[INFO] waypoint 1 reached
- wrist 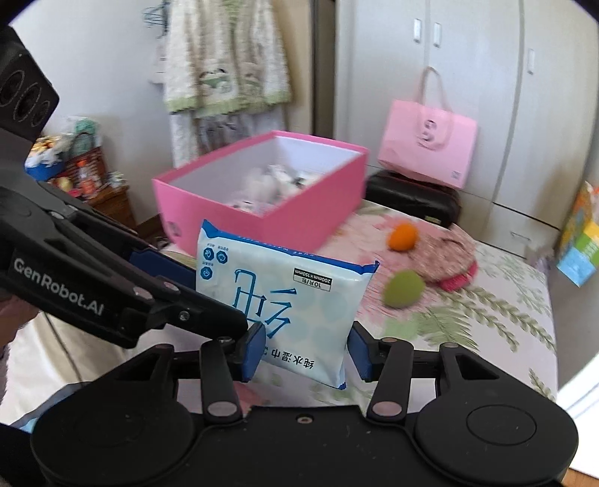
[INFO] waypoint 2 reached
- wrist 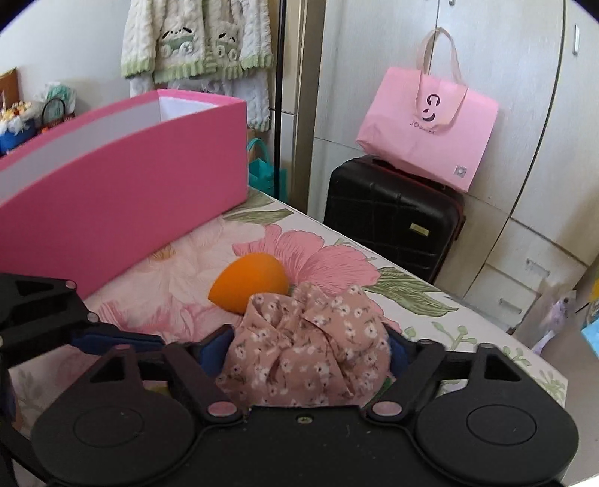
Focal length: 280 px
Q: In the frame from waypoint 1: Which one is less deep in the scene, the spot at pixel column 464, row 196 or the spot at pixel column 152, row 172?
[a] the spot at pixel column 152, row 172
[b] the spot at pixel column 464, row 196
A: [b]
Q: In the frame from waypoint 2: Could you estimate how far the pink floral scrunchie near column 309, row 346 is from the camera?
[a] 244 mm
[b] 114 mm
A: [b]
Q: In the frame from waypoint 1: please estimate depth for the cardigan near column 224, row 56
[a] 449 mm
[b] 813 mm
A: [b]
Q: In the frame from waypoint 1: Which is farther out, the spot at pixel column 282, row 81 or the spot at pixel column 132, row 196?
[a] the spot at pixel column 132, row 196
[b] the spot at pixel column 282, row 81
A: [a]
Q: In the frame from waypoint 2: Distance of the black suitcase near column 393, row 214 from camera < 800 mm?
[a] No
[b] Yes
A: [b]
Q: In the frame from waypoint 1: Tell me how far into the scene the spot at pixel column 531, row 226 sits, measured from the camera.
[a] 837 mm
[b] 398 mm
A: [a]
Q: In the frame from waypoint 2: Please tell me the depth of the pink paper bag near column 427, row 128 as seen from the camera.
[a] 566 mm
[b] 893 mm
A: [a]
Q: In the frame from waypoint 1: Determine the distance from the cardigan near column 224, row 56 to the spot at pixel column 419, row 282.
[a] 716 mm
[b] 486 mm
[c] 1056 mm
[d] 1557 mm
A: [c]
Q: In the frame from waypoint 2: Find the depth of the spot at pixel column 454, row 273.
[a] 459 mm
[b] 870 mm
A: [b]
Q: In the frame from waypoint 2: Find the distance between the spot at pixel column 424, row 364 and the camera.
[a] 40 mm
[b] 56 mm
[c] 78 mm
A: [c]
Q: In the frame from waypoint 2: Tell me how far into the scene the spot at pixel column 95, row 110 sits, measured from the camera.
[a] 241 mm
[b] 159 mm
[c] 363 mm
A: [a]
